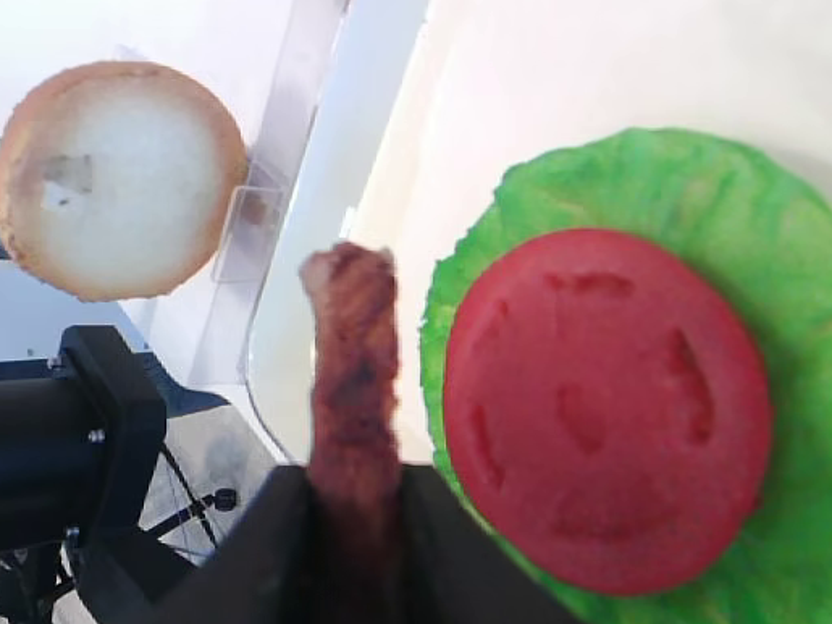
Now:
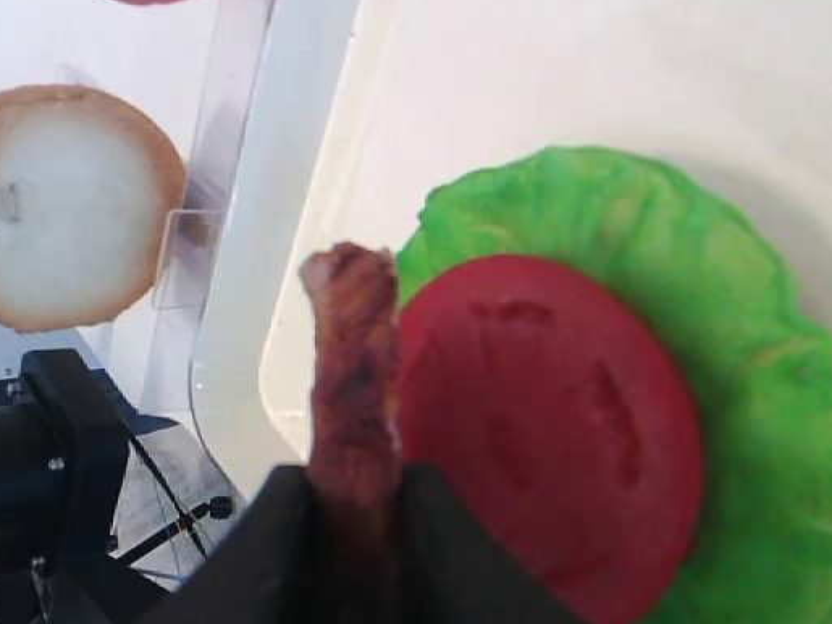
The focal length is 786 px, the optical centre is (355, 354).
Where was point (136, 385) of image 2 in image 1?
[182, 359]
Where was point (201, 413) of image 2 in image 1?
[254, 384]
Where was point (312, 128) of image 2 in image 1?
[379, 111]
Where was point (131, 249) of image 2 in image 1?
[191, 225]
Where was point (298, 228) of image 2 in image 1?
[359, 207]
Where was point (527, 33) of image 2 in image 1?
[603, 23]
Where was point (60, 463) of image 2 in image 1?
[100, 434]
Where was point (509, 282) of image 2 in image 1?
[586, 254]
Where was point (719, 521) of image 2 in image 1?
[784, 480]
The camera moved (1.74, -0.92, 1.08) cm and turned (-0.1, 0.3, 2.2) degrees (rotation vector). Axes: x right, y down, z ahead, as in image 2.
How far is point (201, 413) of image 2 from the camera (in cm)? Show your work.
Match in image 1: (254, 384)
Lens distortion: small
Without the rotation = (254, 384) rotated by (0.1, -0.3, -2.2) degrees = (251, 387)
Parallax in x = 251 - 201 = 50 px
Pixels from centre = 251 - 355 = -104 px
Depth = (focal length * move right - pixels from centre * move ahead) / parallax = (786 * 1.74 - (-104) * 1.08) / 50 = (1367.64 - (-112.32)) / 50 = 1479.96 / 50 = 29.6 cm
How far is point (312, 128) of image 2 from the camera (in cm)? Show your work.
Match in image 1: (379, 111)
Lens distortion: small
Without the rotation = (379, 111) rotated by (0.1, -0.3, -2.2) degrees = (366, 109)
Parallax in x = 366 - 312 = 54 px
Pixels from centre = 366 - 355 = 11 px
Depth = (focal length * move right - pixels from centre * move ahead) / parallax = (786 * 1.74 - 11 * 1.08) / 54 = (1367.64 - 11.88) / 54 = 1355.76 / 54 = 25.1 cm
